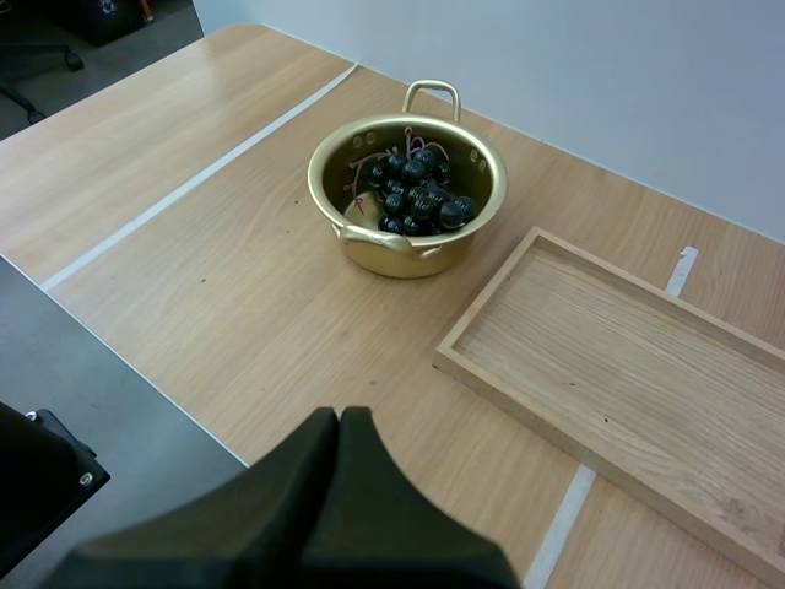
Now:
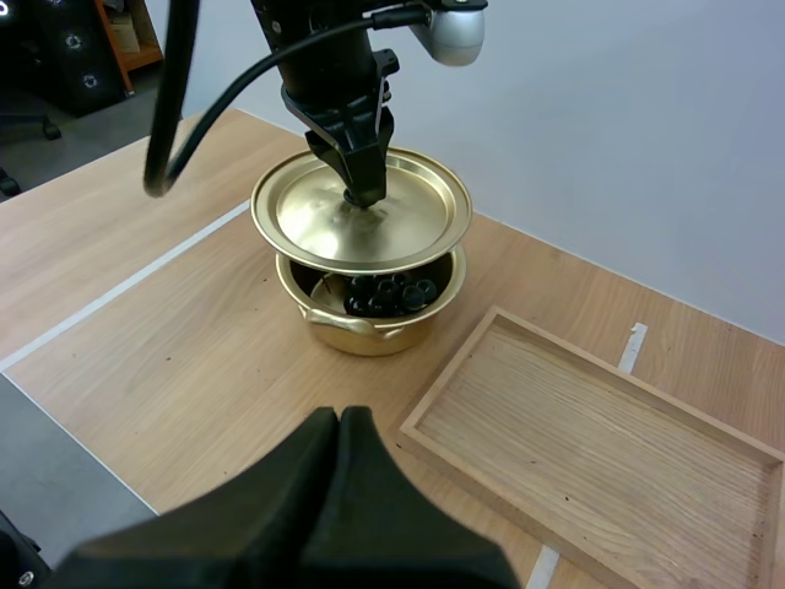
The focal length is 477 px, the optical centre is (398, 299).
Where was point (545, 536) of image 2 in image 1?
[582, 455]
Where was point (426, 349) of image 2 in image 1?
[462, 271]
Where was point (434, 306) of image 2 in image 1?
[473, 224]
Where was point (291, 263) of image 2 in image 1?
[323, 180]
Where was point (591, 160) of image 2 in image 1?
[649, 64]
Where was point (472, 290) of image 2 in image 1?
[511, 211]
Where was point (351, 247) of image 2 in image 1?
moved
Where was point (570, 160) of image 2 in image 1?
[624, 66]
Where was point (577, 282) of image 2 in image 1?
[623, 204]
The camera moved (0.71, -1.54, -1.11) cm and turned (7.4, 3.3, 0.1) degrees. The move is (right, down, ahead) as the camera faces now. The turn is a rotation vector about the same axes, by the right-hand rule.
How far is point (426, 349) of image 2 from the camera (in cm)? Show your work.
In image 1: (462, 271)
Lens distortion: small
With the camera's turn undone = (462, 271) rotated by (-7.4, -3.3, -0.1) degrees = (434, 333)
Shift in y = 333 - 349 = -16 px
Pixels from centre = 333 - 299 = 34 px
Depth = (focal length * move down - pixels from centre * move ahead) / shift = (477 * (-1.54) - 34 * (-1.11)) / (-16) = (-734.58 - (-37.74)) / (-16) = -696.84 / (-16) = 43.6 cm
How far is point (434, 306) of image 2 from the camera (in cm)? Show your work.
In image 1: (473, 224)
Lens distortion: small
With the camera's turn undone = (473, 224) rotated by (-7.4, -3.3, -0.1) degrees = (444, 286)
Shift in y = 286 - 306 = -20 px
Pixels from centre = 286 - 299 = -13 px
Depth = (focal length * move down - pixels from centre * move ahead) / shift = (477 * (-1.54) - (-13) * (-1.11)) / (-20) = (-734.58 - 14.43) / (-20) = -749.01 / (-20) = 37.5 cm
